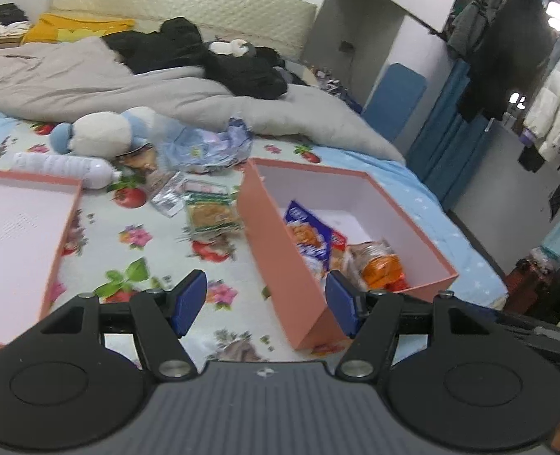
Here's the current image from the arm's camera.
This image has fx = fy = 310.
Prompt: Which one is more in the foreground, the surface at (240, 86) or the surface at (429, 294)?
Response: surface at (429, 294)

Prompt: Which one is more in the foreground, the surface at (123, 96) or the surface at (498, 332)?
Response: surface at (498, 332)

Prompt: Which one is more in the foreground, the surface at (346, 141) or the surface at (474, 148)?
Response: surface at (346, 141)

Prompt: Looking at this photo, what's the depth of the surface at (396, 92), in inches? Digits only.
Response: 70.6

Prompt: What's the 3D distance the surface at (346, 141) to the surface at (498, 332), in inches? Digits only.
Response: 41.4

